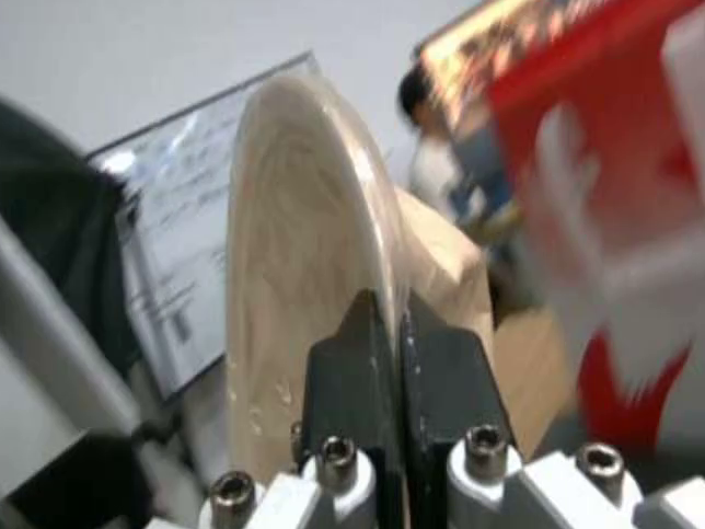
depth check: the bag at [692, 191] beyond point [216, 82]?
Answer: No
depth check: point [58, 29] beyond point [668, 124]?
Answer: Yes
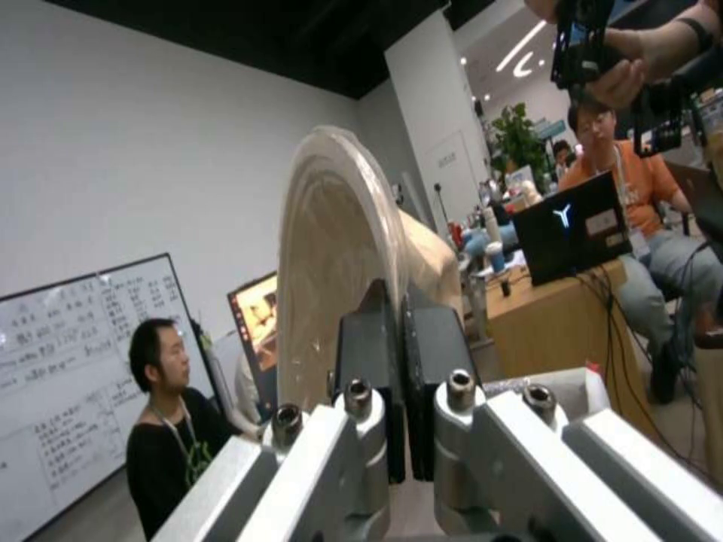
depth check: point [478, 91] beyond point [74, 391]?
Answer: Yes
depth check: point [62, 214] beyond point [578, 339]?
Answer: Yes
